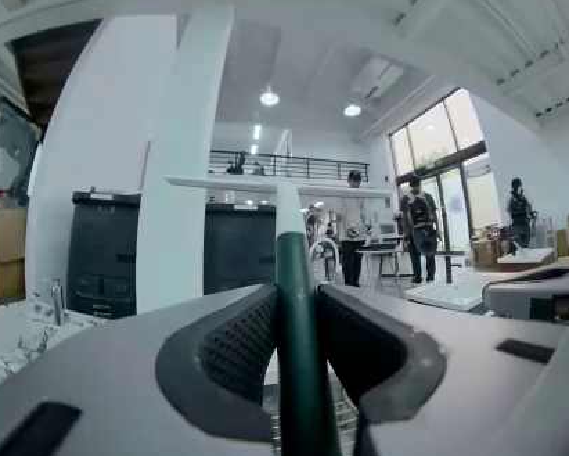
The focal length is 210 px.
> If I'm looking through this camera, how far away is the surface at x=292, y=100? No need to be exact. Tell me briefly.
Maybe 5.7 metres.
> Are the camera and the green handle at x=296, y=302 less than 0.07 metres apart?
no
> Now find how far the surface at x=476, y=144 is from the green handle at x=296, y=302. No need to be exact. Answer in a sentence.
I get 6.1 metres.
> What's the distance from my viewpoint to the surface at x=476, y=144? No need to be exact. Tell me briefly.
Looks like 3.6 metres.
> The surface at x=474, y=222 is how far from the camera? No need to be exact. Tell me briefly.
Estimated at 4.1 metres.
